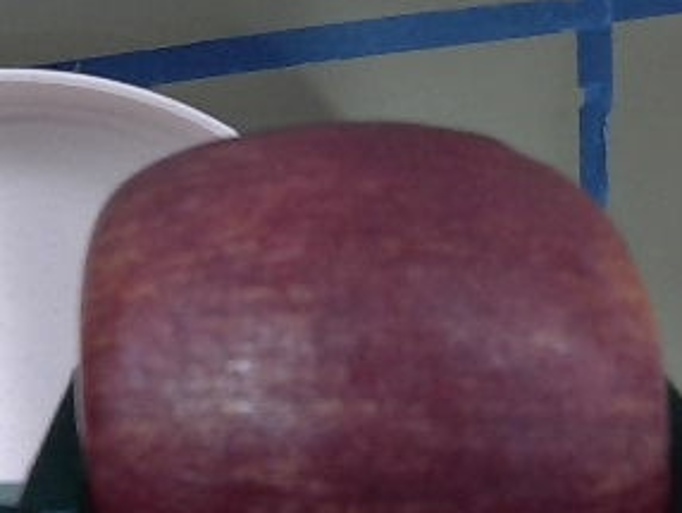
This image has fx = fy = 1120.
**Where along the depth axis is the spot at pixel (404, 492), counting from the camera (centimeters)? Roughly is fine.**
About 12 cm.

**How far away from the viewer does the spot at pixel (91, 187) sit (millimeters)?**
Its depth is about 293 mm.

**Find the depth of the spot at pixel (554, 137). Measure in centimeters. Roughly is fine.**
I'd estimate 31 cm.

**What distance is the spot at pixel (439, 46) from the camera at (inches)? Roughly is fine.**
The depth is 12 in.

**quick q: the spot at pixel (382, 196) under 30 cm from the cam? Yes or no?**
yes

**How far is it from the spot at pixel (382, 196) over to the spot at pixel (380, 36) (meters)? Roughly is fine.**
0.17 m

